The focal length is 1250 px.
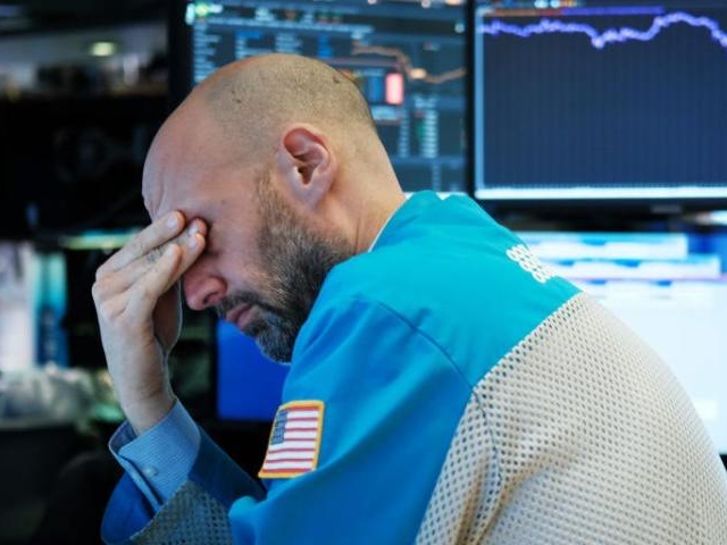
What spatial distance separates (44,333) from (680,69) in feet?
11.2

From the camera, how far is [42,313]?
199 inches

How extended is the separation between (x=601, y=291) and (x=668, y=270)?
0.38ft

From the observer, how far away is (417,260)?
100 centimetres

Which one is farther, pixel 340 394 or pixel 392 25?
pixel 392 25

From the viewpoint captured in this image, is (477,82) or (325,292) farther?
(477,82)

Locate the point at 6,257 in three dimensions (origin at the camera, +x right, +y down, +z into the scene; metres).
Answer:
(-3.59, -0.15, 12.47)

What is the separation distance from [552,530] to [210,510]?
54 cm

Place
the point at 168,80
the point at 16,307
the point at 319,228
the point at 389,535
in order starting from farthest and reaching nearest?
the point at 16,307
the point at 168,80
the point at 319,228
the point at 389,535

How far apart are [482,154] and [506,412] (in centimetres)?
126

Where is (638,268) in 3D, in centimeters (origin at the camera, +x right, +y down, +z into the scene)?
(46, -1, 212)

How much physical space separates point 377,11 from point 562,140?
38 cm

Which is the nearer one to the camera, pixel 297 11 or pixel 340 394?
pixel 340 394

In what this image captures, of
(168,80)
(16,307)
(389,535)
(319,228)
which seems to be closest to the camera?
(389,535)

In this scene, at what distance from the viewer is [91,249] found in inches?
111

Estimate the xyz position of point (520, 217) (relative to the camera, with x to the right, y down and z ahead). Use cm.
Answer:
(27, -9, 214)

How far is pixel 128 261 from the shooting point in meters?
1.35

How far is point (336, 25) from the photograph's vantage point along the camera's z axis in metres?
2.10

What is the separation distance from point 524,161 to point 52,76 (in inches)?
239

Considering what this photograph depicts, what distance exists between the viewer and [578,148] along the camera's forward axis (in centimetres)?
215

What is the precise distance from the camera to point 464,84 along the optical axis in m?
2.16

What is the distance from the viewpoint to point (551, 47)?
7.01 ft

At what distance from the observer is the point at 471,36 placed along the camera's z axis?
213cm
